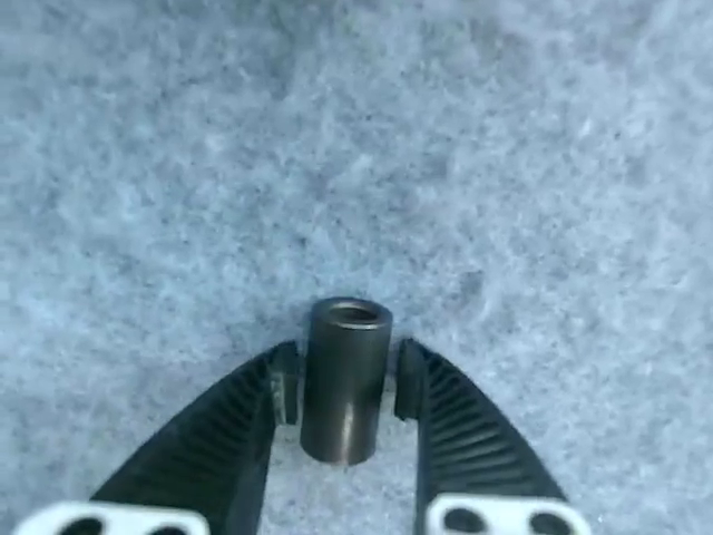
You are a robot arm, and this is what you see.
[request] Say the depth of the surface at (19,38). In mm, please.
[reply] Around 104 mm
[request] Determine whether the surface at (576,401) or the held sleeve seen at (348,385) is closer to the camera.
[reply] The held sleeve seen at (348,385)
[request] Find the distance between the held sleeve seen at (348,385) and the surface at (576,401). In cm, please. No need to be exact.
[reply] Around 6 cm
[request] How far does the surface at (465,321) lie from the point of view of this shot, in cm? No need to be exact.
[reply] Around 12 cm
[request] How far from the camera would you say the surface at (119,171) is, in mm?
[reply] Around 112 mm
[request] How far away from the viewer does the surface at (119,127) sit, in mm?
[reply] Around 109 mm
